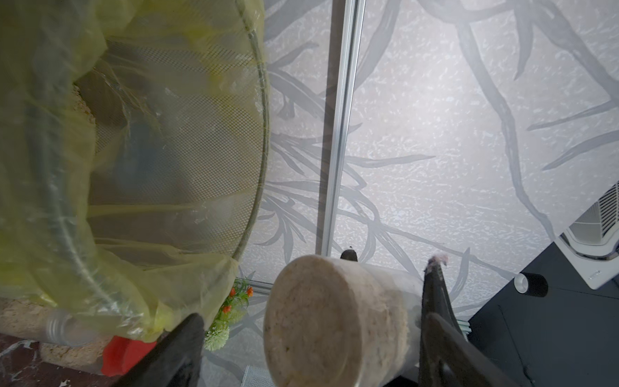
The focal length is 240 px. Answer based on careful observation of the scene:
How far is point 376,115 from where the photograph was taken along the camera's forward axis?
469 mm

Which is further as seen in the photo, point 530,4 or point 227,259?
point 530,4

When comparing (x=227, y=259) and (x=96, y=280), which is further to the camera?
(x=227, y=259)

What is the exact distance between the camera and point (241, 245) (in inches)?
11.60

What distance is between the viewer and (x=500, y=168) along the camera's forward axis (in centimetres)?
48.3

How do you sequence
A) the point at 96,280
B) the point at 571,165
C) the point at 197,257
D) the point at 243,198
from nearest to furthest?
1. the point at 96,280
2. the point at 197,257
3. the point at 243,198
4. the point at 571,165

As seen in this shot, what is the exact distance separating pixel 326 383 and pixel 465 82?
480 millimetres

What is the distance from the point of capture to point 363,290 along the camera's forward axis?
0.298 feet

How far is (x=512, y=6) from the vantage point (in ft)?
1.082

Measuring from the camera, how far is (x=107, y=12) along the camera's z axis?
0.332 feet

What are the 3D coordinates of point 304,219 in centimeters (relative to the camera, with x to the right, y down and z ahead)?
(-1.5, 7.4, 70.3)

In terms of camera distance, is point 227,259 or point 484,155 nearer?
point 227,259

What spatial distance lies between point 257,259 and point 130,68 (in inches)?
27.75

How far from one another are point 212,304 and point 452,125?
487 mm

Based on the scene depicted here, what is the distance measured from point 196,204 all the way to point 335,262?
0.877 feet

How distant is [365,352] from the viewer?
3.10 inches

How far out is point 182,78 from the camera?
290 mm

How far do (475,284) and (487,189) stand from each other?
14.40 inches

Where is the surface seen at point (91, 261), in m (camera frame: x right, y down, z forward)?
(-0.097, 0.028, 0.107)

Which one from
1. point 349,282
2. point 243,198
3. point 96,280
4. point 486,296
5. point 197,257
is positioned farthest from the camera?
point 486,296

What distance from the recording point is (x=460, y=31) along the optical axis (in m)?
0.360

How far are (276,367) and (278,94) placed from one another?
460 mm

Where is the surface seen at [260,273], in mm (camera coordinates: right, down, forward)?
(-193, 298, 944)
